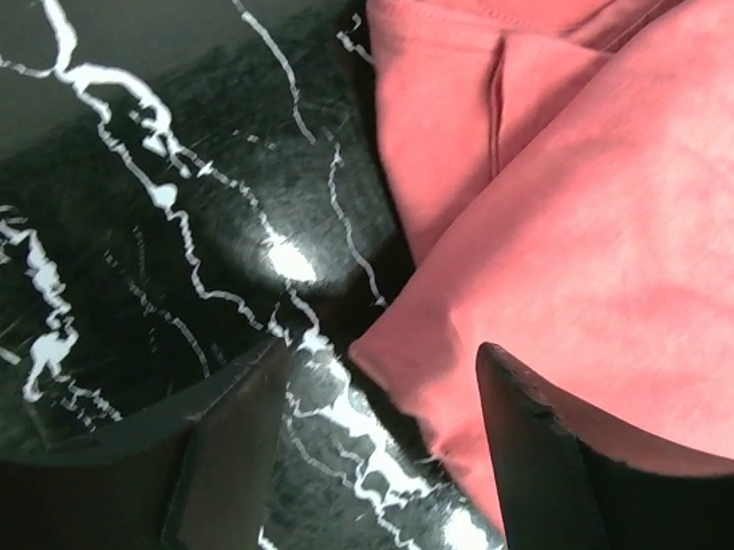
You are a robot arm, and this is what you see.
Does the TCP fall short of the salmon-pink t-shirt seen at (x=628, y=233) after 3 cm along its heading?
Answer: yes
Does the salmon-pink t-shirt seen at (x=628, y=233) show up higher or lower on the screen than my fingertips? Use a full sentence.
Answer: In the image, the salmon-pink t-shirt seen at (x=628, y=233) appears higher than the fingertips.
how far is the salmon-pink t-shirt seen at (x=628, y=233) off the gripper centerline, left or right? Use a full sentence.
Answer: To be in line with the salmon-pink t-shirt seen at (x=628, y=233), the fingertips should slide 9 cm right.
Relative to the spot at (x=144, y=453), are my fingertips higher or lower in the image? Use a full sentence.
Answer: In the image, the fingertips appear higher than the spot at (x=144, y=453).
